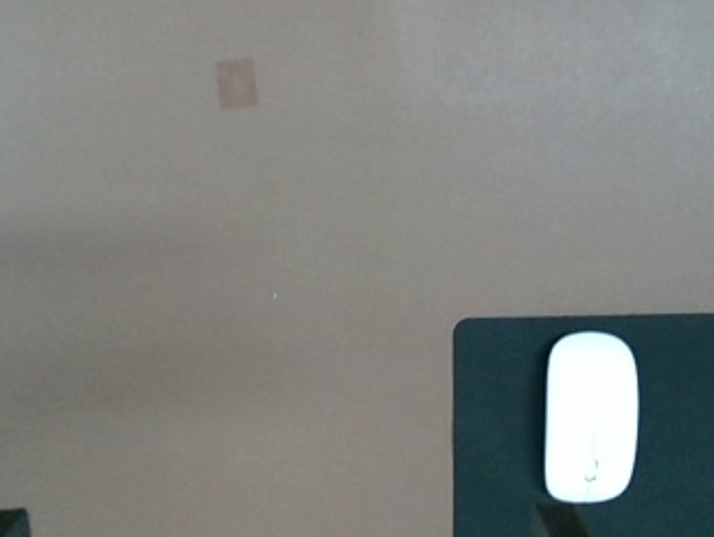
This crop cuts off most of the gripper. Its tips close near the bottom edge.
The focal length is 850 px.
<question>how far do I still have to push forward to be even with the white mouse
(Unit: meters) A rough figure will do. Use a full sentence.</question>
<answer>To be level with the white mouse, the gripper must still advance 0.38m.</answer>
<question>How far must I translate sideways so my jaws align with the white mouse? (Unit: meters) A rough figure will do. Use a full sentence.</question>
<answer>The off-center distance of the white mouse from the gripper centerline is 0.17m right.</answer>
